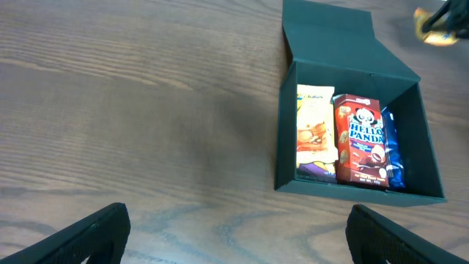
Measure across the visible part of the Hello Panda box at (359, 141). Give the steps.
True span: about 6.7 cm
Edge pixels: (337, 142), (383, 140)
Span in the image = sqrt((383 - 337)^2 + (142 - 140)^2) = 46 px
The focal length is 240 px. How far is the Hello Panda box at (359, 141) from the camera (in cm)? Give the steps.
Depth = focal length * true span / span in the image = 240 * 6.7 / 46 = 35.0 cm
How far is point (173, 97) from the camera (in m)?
0.396
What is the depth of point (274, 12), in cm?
49.6
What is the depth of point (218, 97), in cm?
40.4
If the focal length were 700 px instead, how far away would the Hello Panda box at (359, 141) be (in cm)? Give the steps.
Depth = focal length * true span / span in the image = 700 * 6.7 / 46 = 102.0 cm
